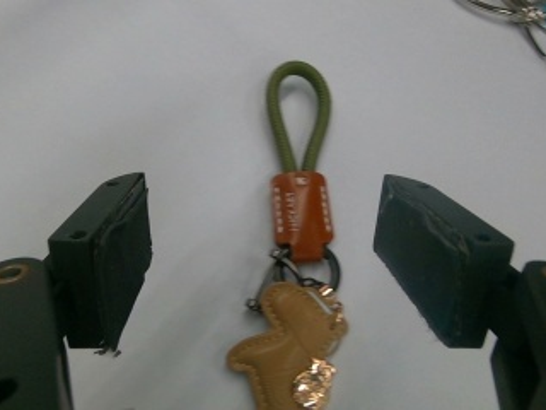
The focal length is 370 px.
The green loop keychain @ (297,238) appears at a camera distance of 162 millimeters.
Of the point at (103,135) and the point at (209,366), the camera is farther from the point at (103,135).
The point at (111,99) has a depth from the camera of 185 millimeters.
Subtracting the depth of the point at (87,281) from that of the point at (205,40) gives 139 millimeters.
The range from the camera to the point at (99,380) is 136 millimeters.
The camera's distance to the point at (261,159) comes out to 185 millimeters.
